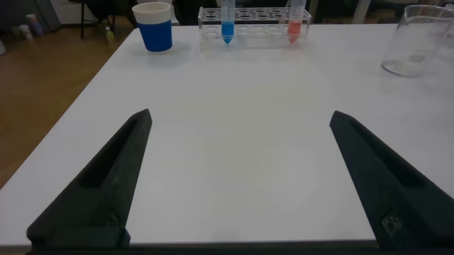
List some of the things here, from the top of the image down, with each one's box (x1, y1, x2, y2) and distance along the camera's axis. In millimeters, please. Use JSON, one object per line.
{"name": "tube with blue liquid", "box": [221, 0, 236, 44], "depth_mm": 468}
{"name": "tube with red liquid", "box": [288, 0, 306, 44], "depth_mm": 502}
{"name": "blue and white cup", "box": [132, 2, 172, 52], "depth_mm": 449}
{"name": "clear glass beaker", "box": [381, 5, 454, 76], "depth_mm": 373}
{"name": "clear test tube rack", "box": [198, 7, 311, 50], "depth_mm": 611}
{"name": "small plastic bottle", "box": [26, 14, 44, 36], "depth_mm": 2472}
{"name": "small plastic bottle", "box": [18, 24, 33, 40], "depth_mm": 2415}
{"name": "small plastic bottle", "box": [106, 26, 115, 50], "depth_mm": 2119}
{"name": "small plastic bottle", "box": [11, 26, 23, 39], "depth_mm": 2459}

